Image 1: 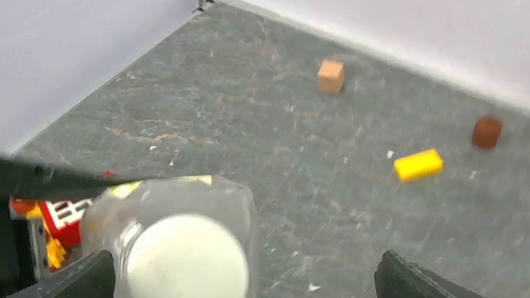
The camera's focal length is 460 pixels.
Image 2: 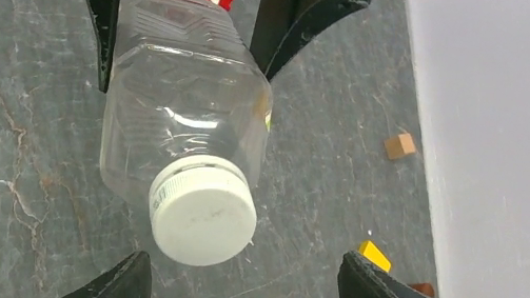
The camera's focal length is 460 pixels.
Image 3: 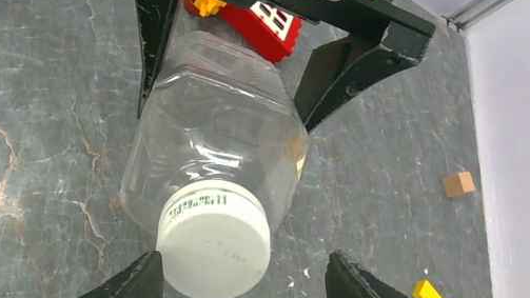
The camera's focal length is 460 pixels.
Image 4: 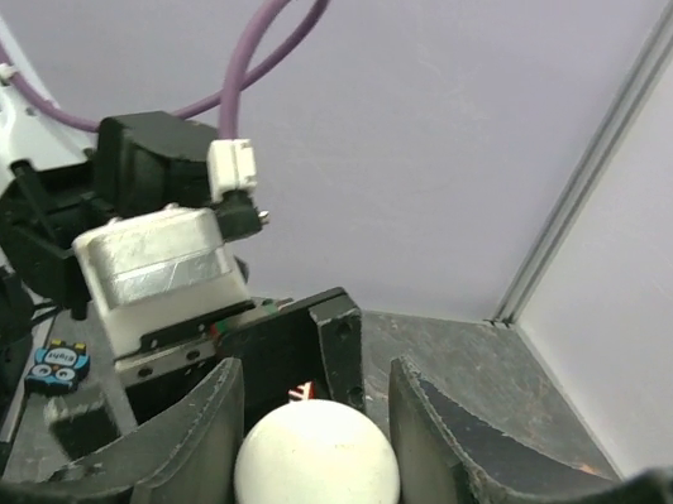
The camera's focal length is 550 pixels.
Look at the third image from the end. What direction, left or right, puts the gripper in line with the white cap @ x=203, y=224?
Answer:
left
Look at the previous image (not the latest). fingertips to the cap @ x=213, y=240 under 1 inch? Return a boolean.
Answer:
true
